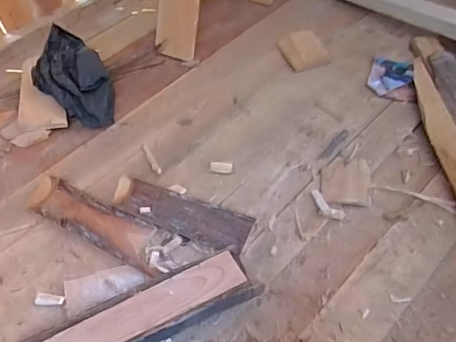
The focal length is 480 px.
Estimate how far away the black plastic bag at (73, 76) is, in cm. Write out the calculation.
Opposite edges: (41, 53), (114, 121)
Real size ≈ 20.7 cm
Size in pixels = √((114 − 41)² + (121 − 53)²) = 100 px
Distance = focal length × real size ÷ size in pixels = 480 × 20.7 ÷ 100 = 99.4 cm
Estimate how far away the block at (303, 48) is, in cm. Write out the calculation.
Opposite edges: (291, 31), (315, 67)
Real size ≈ 9.6 cm
Size in pixels = √((315 − 291)² + (67 − 31)²) = 43 px
Distance = focal length × real size ÷ size in pixels = 480 × 9.6 ÷ 43 = 107.2 cm
